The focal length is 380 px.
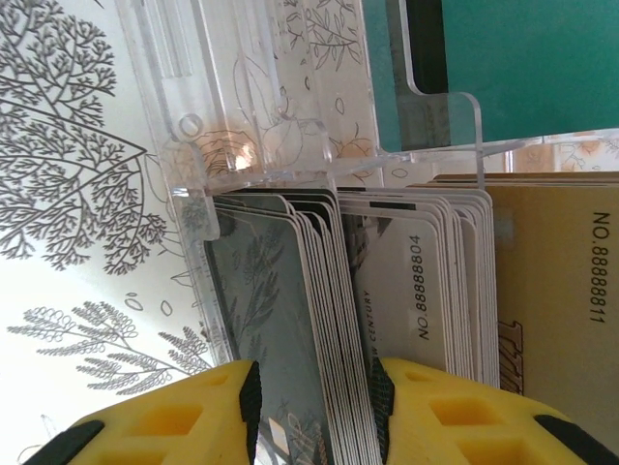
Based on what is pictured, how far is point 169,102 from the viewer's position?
0.389ft

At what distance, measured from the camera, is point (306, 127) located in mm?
142

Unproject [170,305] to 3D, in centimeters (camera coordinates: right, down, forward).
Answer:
(-4.8, 2.5, 12.9)

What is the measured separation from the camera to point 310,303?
8.4 cm

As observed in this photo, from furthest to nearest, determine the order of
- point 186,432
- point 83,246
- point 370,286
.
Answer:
point 83,246 > point 370,286 > point 186,432

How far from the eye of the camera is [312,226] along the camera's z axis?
0.08 m

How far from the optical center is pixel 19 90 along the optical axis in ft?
0.33

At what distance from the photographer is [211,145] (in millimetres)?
127

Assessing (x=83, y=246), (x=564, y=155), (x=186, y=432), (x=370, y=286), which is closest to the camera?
(x=186, y=432)

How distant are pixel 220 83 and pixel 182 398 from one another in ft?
0.32

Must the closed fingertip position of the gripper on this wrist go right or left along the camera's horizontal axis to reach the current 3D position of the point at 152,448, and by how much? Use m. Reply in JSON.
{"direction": "left", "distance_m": 0.026}

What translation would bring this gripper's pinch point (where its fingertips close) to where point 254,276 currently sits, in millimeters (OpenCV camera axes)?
(-16, -24, 7)

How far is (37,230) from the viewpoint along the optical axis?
10.7 centimetres

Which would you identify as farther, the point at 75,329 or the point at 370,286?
the point at 75,329

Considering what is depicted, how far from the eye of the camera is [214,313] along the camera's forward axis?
136mm

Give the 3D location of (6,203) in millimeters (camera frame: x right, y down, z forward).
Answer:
(-84, -8, 103)

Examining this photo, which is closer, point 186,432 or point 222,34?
point 186,432

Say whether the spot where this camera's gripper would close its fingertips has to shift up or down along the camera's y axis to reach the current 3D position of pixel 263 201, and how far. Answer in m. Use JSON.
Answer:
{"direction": "up", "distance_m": 0.043}

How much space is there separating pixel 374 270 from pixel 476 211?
0.03 m

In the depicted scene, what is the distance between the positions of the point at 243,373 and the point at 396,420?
3.3 cm

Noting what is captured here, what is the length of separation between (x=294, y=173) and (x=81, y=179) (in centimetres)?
6.9

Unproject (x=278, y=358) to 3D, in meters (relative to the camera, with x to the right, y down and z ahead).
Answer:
(-0.009, 0.035, 0.103)

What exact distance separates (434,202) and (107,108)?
97 mm

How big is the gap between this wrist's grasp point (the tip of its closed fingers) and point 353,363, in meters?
0.01

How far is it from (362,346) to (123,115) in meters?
0.10

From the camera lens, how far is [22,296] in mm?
108

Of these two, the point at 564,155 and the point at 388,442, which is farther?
the point at 564,155
